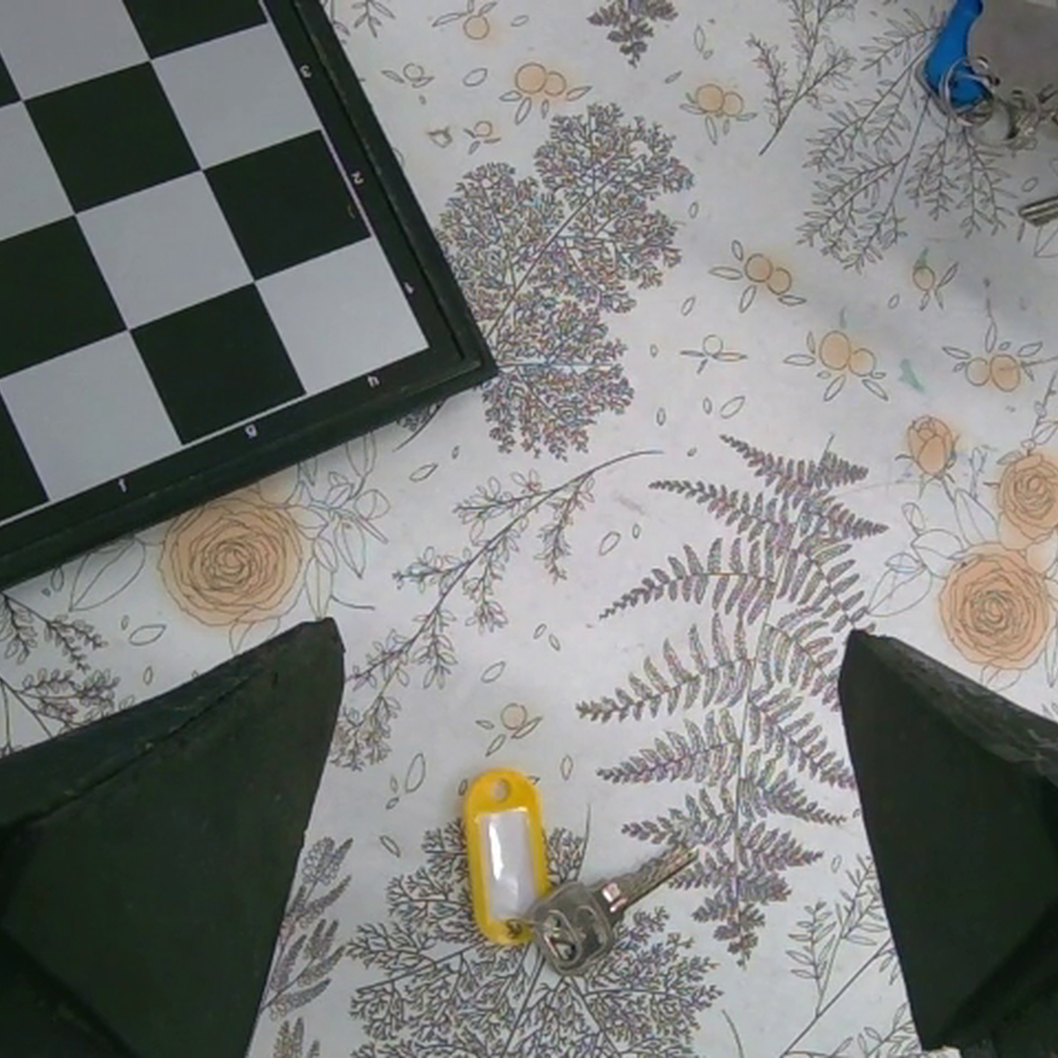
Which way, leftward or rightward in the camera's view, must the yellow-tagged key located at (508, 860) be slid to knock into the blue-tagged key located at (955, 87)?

rightward

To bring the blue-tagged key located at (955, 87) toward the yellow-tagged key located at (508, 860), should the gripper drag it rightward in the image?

no

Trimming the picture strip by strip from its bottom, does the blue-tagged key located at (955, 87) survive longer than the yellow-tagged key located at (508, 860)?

yes

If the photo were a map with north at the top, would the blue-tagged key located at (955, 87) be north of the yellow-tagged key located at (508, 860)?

yes

